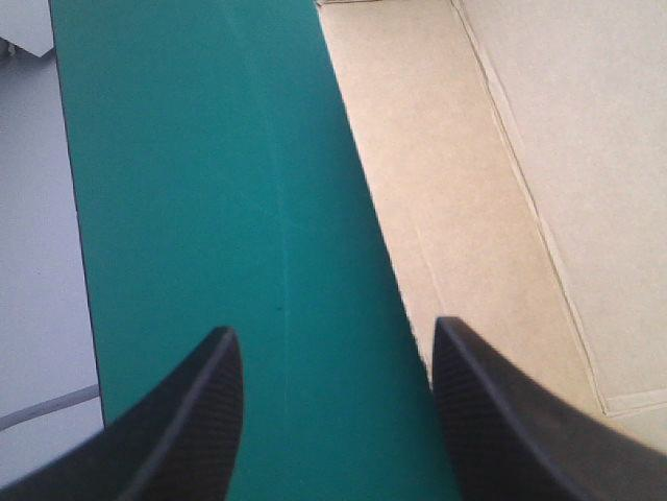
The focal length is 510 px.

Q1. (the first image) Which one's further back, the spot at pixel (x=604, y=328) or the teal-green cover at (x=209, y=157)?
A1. The farther one is the teal-green cover at (x=209, y=157).

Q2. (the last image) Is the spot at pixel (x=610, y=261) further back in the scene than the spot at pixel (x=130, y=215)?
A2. No.

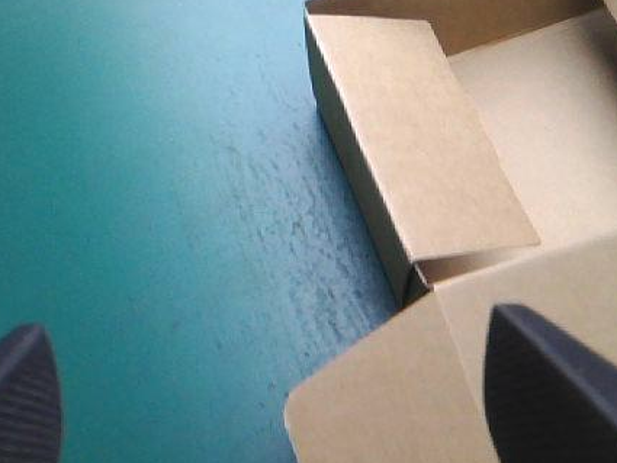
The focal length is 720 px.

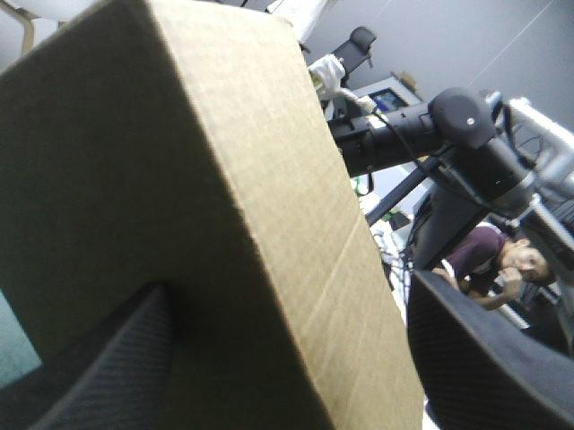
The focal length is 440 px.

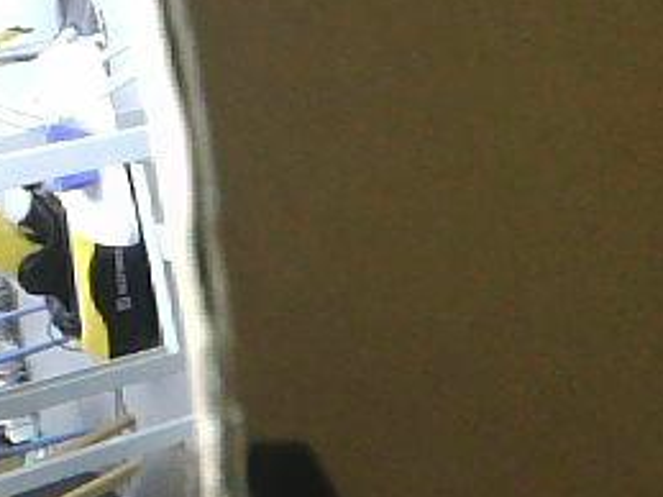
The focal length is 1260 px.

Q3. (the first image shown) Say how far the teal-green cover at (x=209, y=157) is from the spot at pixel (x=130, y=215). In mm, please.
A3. Roughly 88mm.

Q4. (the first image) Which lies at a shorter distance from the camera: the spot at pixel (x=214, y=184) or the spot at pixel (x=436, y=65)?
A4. The spot at pixel (x=436, y=65) is nearer the lens.

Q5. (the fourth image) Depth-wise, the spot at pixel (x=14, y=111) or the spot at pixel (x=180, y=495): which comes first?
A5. The spot at pixel (x=180, y=495) is closer.

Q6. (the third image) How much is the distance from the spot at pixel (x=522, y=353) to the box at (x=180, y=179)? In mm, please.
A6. Roughly 79mm in a straight line.

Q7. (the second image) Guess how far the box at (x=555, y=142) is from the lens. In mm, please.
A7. It's about 516mm away.

